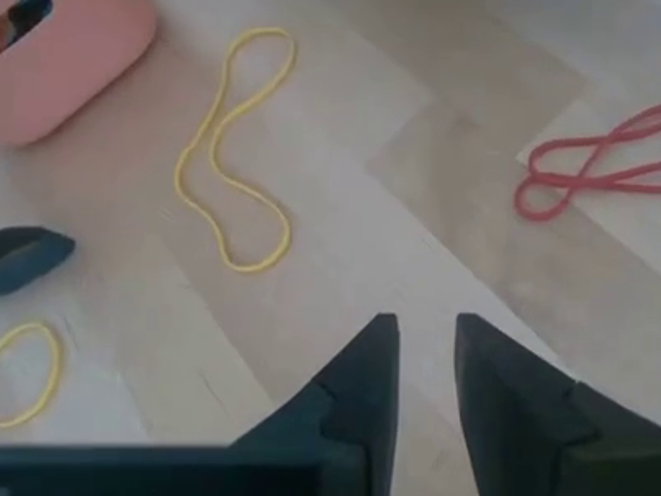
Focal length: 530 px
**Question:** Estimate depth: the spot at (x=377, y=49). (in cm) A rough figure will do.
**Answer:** 26 cm

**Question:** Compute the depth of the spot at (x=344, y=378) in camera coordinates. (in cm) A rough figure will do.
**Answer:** 7 cm

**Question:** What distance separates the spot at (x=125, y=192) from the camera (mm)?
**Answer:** 279 mm

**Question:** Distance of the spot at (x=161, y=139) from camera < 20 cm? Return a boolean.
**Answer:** false

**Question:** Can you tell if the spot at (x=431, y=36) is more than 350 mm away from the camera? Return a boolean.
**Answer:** false

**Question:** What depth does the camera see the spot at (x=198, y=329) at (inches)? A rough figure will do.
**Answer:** 9 in

